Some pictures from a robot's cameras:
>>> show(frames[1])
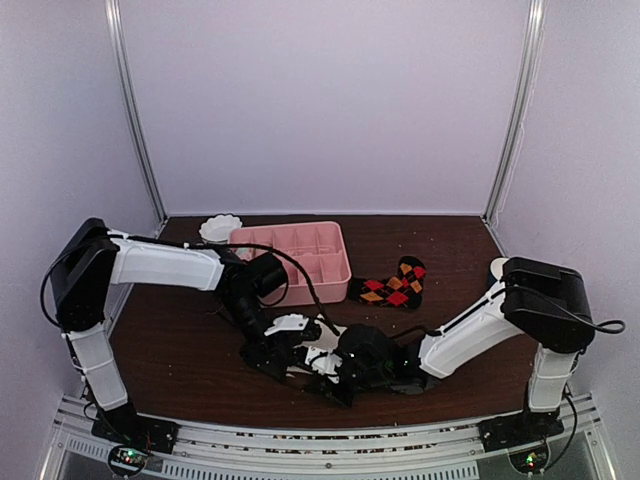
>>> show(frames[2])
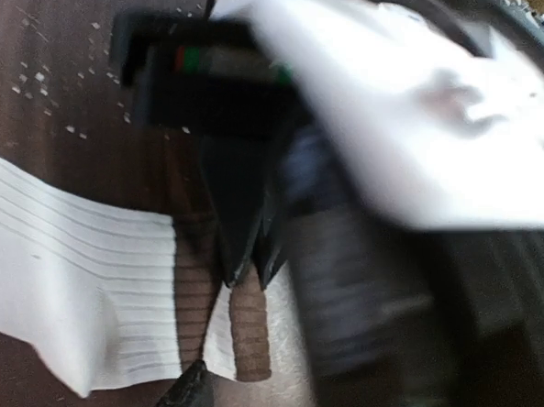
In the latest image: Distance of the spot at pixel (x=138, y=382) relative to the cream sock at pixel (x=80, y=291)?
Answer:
5.0 centimeters
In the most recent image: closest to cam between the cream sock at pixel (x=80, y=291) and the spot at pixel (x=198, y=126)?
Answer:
the spot at pixel (x=198, y=126)
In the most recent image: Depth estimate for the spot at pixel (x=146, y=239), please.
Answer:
13.3 centimeters
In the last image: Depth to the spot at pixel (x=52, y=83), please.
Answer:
12.8 centimeters
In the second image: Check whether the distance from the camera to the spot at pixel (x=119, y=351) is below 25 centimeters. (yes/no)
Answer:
yes
